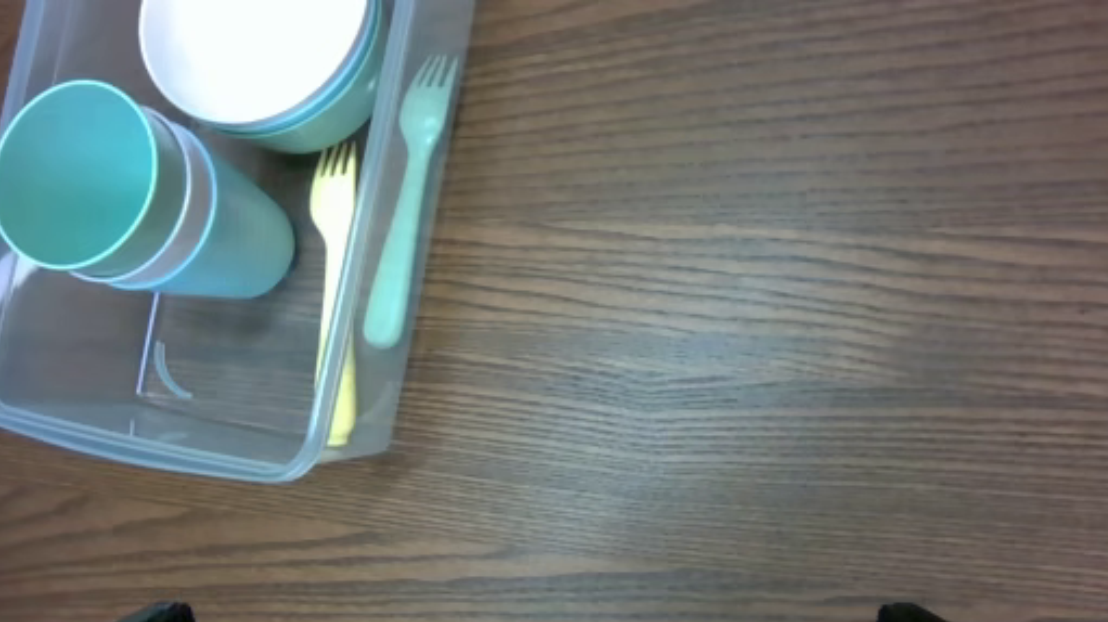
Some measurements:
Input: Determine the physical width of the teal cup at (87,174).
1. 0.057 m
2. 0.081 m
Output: 2
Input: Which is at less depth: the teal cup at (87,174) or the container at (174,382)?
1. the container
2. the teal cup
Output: 2
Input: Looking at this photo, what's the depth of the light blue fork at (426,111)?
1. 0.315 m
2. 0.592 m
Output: 1
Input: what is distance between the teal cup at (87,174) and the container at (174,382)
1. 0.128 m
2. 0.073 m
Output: 1
